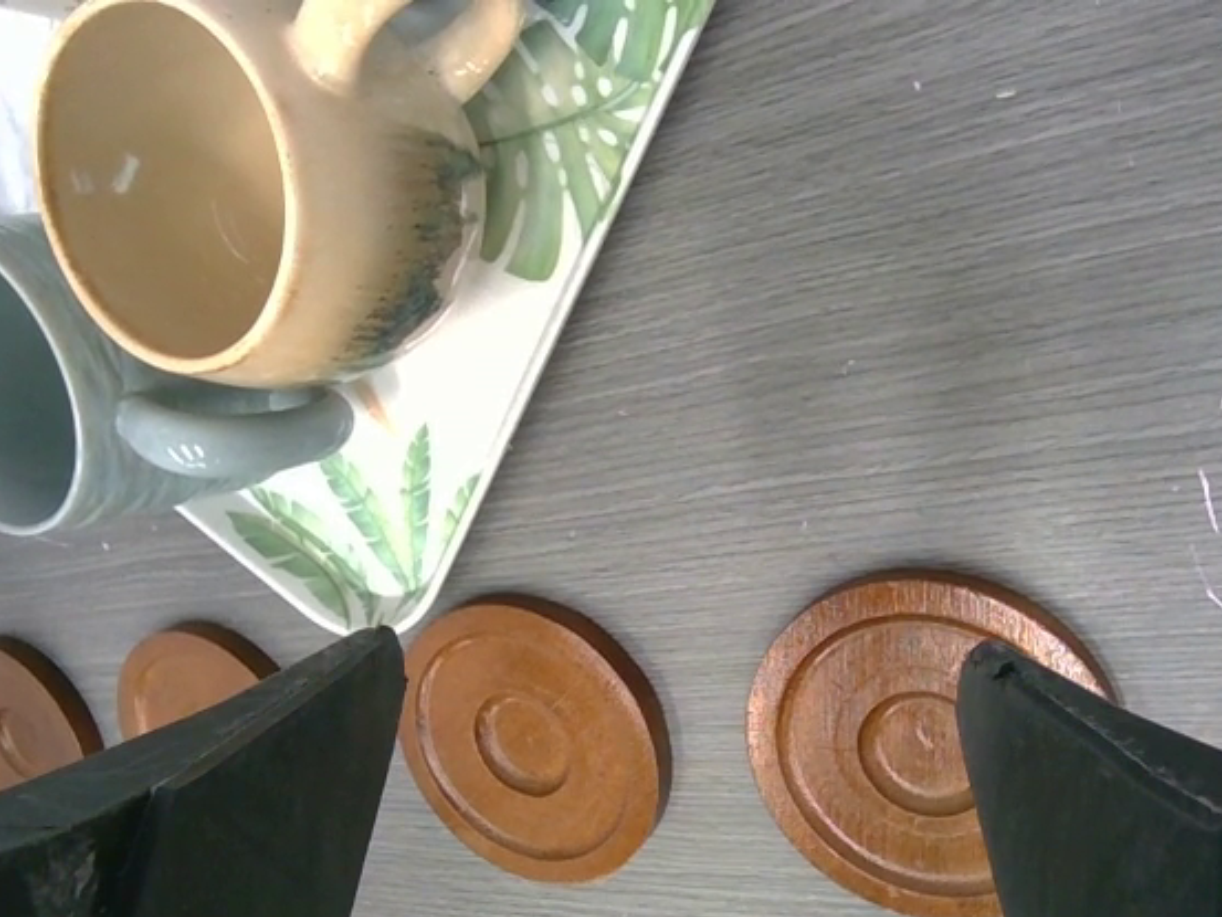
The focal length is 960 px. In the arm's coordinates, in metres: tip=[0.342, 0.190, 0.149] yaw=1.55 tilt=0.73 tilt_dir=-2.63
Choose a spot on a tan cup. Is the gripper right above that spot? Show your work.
Tan cup: at (199, 197)
Where the gripper would land: (883, 493)
Offset right in the picture ≈ -0.178 m
Offset up in the picture ≈ 0.080 m
Picture right, in the arm's axes = (cos(yaw), sin(yaw)) = (cos(1.55), sin(1.55)) = (0.021, 1.000)
Picture up, in the arm's axes = (-sin(yaw), cos(yaw)) = (-1.000, 0.021)
Move = offset right × picture right + offset up × picture up = -0.178 × (0.021, 1.000) + 0.080 × (-1.000, 0.021) = (-0.084, -0.176) m
Goal = tip + move = (0.342, 0.190) + (-0.084, -0.176) = (0.258, 0.014) m
Distance to move = √((-0.084)² + (-0.176)²) = 0.195 m
Lined up (within 0.02 m)? 0.195 ≥ 0.02, so no
